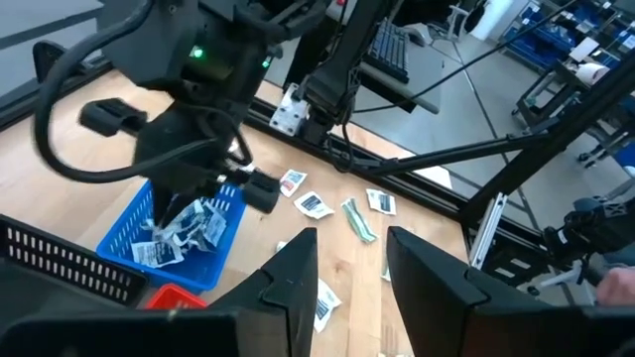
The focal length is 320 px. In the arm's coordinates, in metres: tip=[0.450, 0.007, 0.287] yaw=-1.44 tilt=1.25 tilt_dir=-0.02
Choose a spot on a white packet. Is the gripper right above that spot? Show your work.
White packet: pixel (310, 203)
Going straight down, the gripper lands: below the image
Offset right in the image ≈ 0.092 m
Offset up in the image ≈ 0.306 m
Image right, in the arm's axes = (cos(yaw), sin(yaw)) = (cos(-1.44), sin(-1.44)) = (0.130, -0.991)
Image up, in the arm's axes = (-sin(yaw), cos(yaw)) = (0.991, 0.130)
Move = offset right × image right + offset up × image up = 0.092 × (0.130, -0.991) + 0.306 × (0.991, 0.130) = (0.315, -0.051) m
Target = tip + move = (0.450, 0.007) + (0.315, -0.051) = (0.765, -0.044) m
Length of the move = √(0.315² + (-0.051)²) = 0.319 m
Lined up (within 0.02 m)? 0.319 ≥ 0.02, so no
